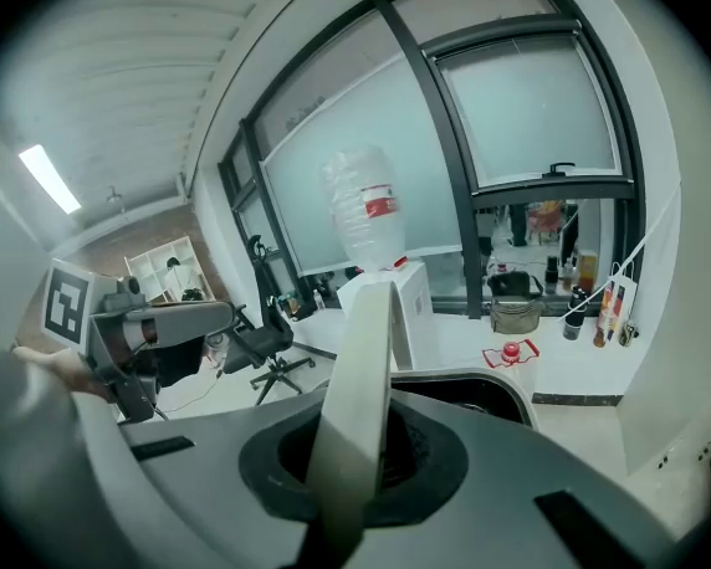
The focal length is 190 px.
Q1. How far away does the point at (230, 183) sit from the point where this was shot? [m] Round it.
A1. 2.24 m

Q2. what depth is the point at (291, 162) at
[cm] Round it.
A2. 147 cm

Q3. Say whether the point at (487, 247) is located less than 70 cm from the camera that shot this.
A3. Nope

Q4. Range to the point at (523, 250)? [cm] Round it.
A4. 91 cm

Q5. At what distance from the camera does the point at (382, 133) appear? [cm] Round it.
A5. 96 cm

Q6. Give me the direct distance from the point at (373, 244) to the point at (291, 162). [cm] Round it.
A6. 140 cm

